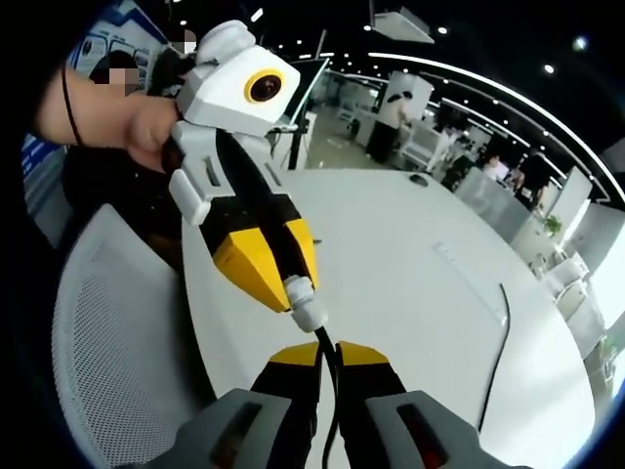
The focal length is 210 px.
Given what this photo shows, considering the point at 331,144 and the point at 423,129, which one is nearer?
the point at 423,129

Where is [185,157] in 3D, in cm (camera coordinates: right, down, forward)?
(-8.3, -5.2, 9.9)

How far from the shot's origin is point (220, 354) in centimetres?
22.2

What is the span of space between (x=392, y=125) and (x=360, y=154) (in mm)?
783

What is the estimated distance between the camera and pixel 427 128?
84.69 inches

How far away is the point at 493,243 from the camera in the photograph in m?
0.666

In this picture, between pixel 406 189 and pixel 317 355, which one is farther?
pixel 406 189

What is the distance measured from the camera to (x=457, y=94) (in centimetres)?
323.2

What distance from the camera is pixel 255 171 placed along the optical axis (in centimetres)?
13.6

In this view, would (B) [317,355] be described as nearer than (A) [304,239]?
Yes

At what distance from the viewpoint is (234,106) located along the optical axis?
111 mm

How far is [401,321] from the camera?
32.3cm

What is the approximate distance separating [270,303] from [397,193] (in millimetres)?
714

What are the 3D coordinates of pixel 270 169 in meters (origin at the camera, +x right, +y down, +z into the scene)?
(-0.040, -0.056, 0.149)

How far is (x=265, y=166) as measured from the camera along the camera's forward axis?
147mm

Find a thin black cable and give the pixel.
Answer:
[328, 349]

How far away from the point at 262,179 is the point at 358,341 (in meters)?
0.262

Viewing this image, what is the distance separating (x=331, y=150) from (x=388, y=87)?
9.100 feet
